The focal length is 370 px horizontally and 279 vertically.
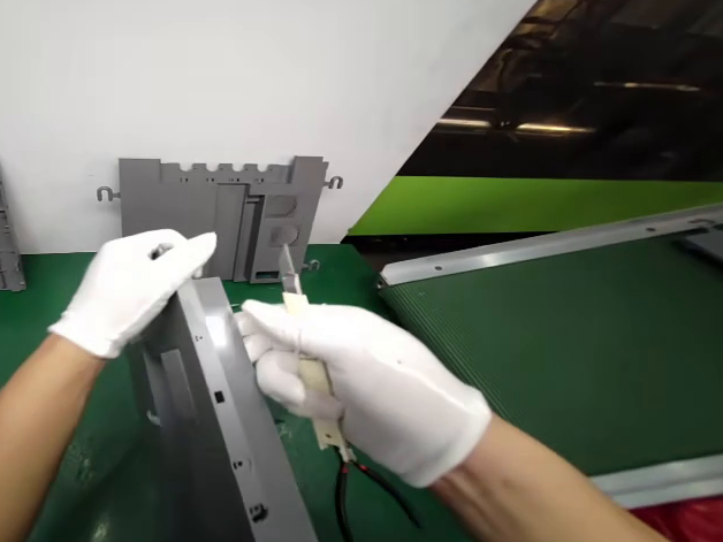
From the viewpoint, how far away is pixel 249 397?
22.6 centimetres

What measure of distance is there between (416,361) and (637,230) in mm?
1026

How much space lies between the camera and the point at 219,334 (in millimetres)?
229

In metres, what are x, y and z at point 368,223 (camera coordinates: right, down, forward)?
(0.026, -0.228, 1.450)

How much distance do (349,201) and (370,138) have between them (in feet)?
0.679

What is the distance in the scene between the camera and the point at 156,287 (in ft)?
0.693

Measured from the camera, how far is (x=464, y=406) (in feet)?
0.664

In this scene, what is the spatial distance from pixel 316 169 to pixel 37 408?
2.149 feet

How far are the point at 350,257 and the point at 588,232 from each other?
484mm

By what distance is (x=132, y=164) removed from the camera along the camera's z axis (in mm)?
501

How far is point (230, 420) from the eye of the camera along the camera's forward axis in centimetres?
21.5

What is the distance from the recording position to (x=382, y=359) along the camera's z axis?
0.656ft

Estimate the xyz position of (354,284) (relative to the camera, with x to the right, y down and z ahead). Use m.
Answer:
(-0.017, 0.040, 0.930)

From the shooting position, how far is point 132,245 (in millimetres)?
231

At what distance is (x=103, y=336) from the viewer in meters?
0.202

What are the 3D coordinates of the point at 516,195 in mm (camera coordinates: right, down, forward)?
(503, -363, 1580)
